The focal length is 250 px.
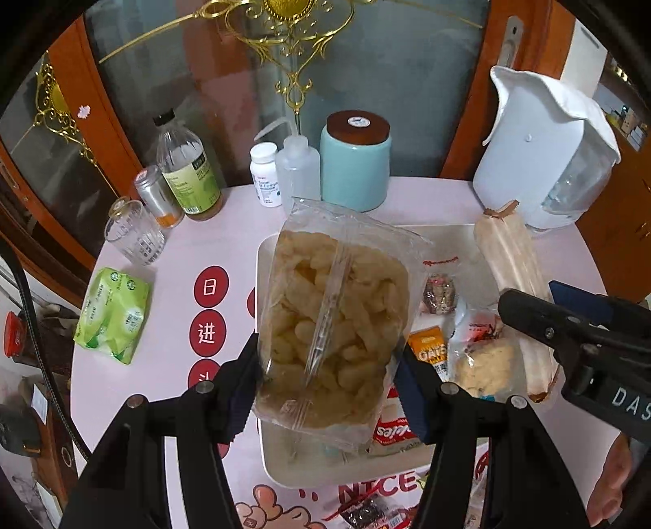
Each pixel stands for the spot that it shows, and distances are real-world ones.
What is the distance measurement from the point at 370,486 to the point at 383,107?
54.5 cm

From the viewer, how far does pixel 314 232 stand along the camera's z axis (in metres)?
0.10

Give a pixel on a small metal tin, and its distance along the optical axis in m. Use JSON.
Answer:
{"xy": [159, 195], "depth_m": 0.321}

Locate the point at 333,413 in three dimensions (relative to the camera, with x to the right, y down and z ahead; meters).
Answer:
(0.004, 0.057, 0.092)

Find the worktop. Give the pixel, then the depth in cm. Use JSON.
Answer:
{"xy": [171, 391], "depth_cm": 25.7}

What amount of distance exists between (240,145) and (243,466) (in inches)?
19.14

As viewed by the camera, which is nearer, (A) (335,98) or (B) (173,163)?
(B) (173,163)

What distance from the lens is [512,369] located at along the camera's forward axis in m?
0.21

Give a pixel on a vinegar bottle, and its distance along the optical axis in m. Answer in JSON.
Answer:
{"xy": [189, 171], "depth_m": 0.294}

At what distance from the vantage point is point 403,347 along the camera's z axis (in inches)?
3.85

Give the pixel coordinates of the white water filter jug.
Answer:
[541, 162]

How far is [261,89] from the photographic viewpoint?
0.30 meters

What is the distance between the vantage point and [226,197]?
1.340 ft

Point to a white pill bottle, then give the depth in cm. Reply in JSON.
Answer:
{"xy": [267, 175], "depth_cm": 32.9}

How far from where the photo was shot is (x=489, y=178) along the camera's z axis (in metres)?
0.34

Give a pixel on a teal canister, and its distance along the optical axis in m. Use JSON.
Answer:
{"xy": [355, 162], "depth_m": 0.302}

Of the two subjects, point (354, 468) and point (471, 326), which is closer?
point (354, 468)

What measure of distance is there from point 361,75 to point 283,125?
15.3 cm

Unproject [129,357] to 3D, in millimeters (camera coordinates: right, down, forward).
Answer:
(-278, 117, 267)

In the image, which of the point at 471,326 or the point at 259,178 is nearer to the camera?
the point at 471,326

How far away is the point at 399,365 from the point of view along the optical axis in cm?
9.6

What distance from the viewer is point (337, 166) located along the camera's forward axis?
0.32 m

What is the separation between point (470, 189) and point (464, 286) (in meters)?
0.23
